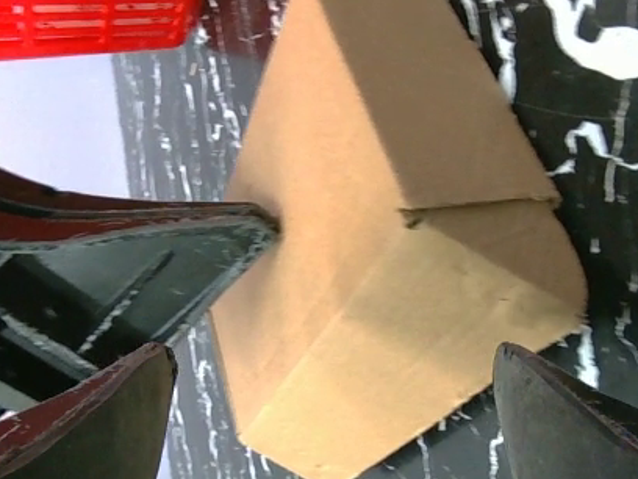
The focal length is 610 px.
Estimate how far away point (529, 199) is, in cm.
15.8
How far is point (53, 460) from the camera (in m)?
0.09
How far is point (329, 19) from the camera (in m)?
0.16
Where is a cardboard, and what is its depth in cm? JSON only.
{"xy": [424, 254], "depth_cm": 14.7}
